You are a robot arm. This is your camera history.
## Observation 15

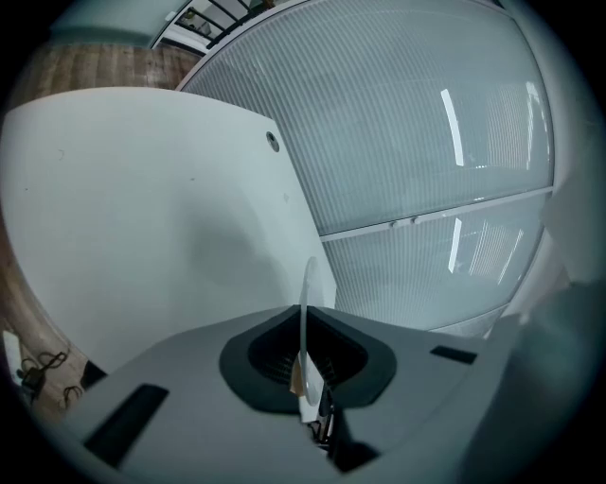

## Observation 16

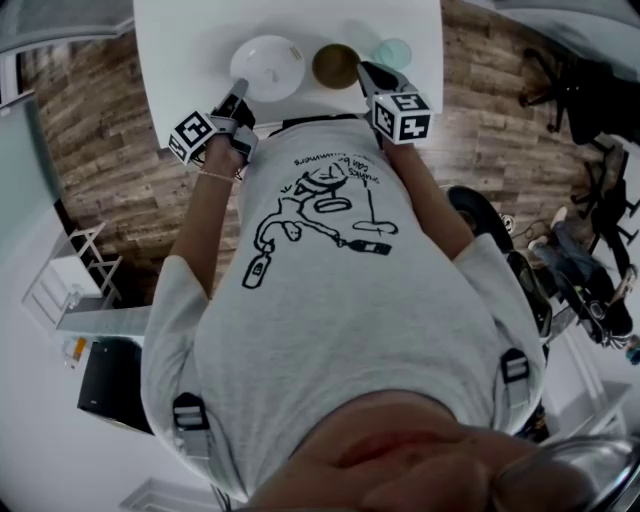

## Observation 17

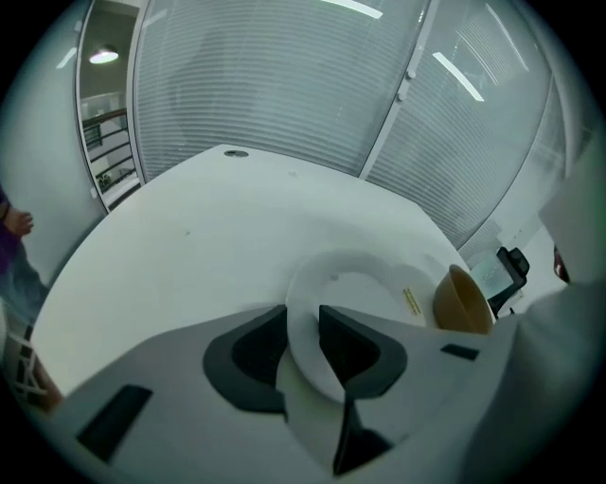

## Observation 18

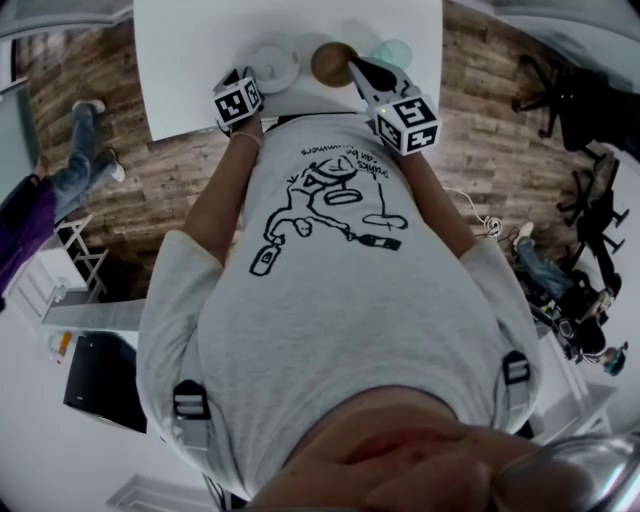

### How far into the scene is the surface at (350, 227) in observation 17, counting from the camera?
22.5 centimeters

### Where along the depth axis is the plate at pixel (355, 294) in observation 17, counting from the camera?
13.2 centimeters

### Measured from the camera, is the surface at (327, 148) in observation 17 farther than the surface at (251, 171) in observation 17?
Yes

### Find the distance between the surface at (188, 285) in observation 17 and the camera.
10.2 centimeters

